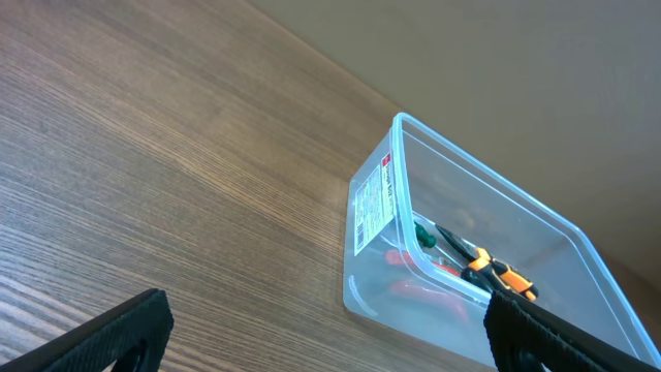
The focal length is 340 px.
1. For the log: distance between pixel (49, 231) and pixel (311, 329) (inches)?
Approx. 7.1 inches.
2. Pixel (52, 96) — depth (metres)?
Approx. 0.250 metres.
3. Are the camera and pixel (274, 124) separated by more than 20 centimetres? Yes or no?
Yes.
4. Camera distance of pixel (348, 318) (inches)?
Approx. 10.8 inches.
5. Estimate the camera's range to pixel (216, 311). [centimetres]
Approx. 22.0 centimetres.
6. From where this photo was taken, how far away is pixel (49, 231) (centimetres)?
Approx. 19.5 centimetres.
